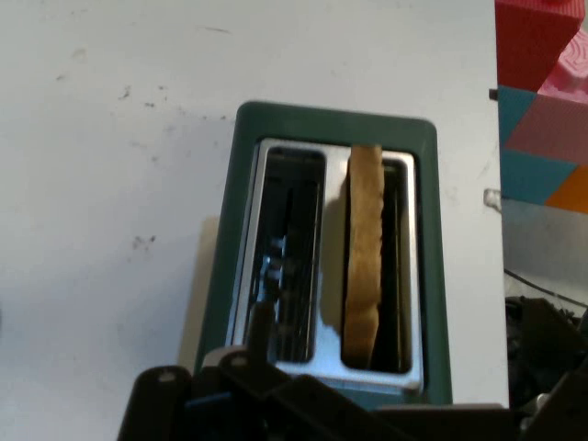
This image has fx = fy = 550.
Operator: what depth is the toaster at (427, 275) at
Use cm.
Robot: 29.4
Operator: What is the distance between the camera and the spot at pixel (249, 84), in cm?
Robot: 56.6
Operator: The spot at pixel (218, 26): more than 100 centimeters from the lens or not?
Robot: no
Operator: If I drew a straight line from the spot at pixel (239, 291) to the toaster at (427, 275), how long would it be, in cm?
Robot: 9.9
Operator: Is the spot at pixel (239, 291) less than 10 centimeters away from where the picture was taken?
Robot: no
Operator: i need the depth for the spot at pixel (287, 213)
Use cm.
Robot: 38.4
